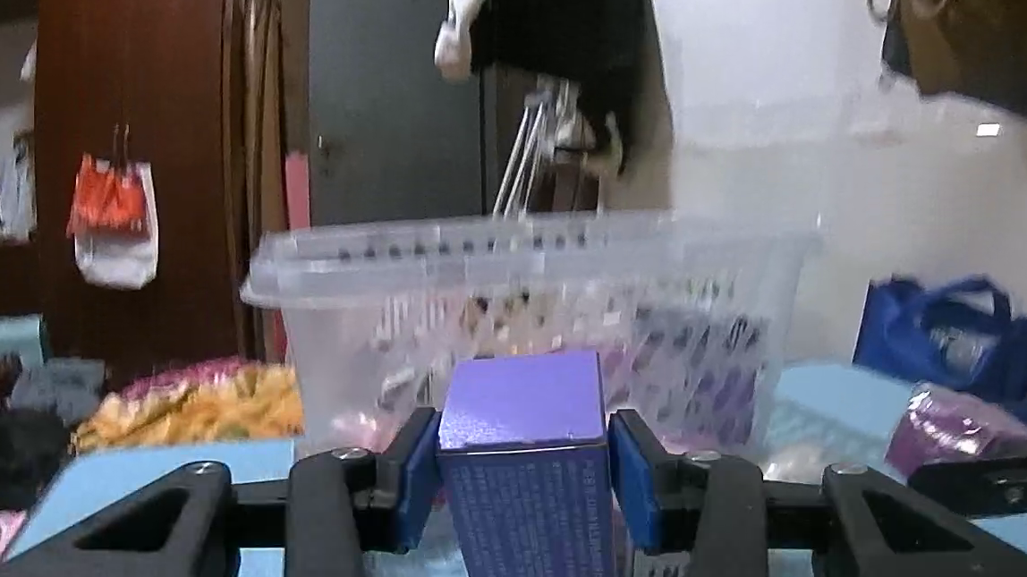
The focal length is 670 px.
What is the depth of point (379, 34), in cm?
265.6
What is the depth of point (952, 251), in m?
0.763
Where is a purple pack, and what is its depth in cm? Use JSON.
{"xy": [521, 423], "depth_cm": 13.3}
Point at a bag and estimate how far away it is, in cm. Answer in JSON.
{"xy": [919, 335], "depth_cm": 71.2}
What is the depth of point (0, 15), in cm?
207.0
